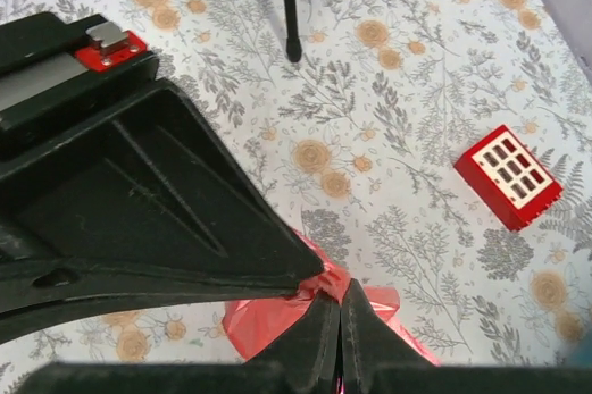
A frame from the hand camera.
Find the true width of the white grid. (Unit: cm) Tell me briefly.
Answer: Around 7.3cm across.
